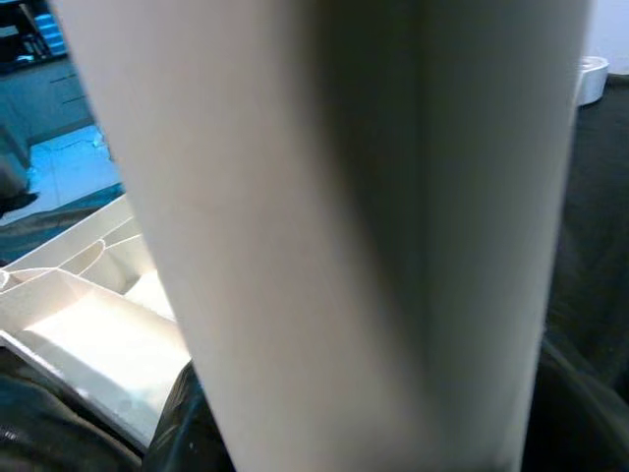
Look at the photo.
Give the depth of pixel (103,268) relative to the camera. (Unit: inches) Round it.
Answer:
12
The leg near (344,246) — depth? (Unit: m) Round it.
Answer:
0.04
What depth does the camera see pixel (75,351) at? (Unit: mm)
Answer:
238
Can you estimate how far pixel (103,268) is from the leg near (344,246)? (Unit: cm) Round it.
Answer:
31
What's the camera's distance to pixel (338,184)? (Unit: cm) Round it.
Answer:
4
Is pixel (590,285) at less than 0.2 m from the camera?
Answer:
no
